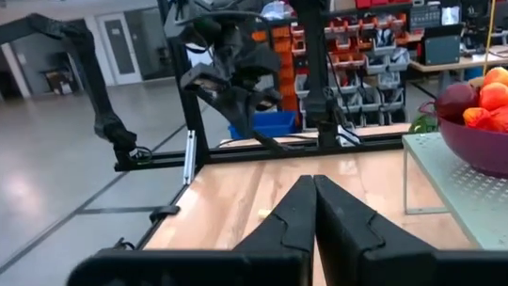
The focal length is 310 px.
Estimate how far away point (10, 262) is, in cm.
184.6
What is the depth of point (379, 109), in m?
2.39
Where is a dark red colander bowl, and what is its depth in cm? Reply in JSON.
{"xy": [507, 155], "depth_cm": 31.0}
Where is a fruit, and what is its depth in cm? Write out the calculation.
Location: (497, 95)
Edge pixels: (491, 83), (499, 107)
Span in pixels = √((499 − 491)² + (107 − 83)²) = 25 px
Physical span ≈ 2.9 cm
Depth = focal length × physical span / span in pixels = 310 × 2.9 / 25 = 36.0 cm
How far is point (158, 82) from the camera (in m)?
5.18
